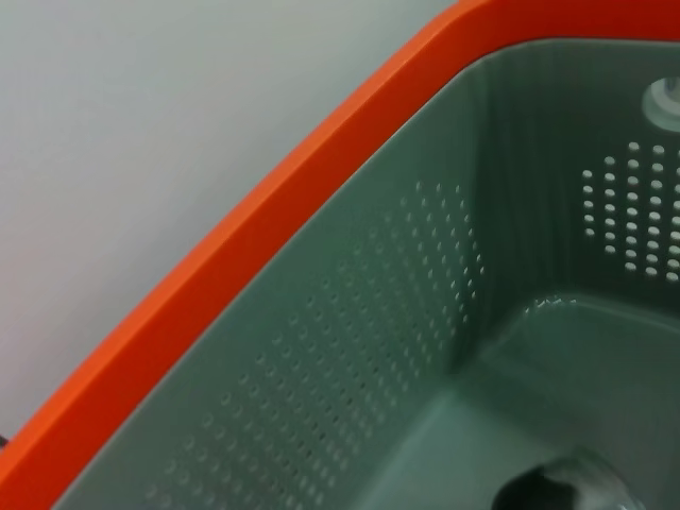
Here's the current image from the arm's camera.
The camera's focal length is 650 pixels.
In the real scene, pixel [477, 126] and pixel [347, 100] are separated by 2.9 inches, point to point.
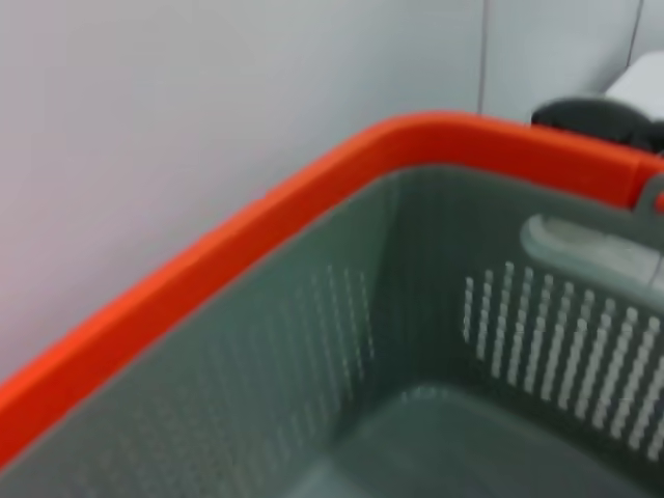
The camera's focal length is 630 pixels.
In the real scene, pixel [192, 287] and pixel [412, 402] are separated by 8.1 inches, point to point.
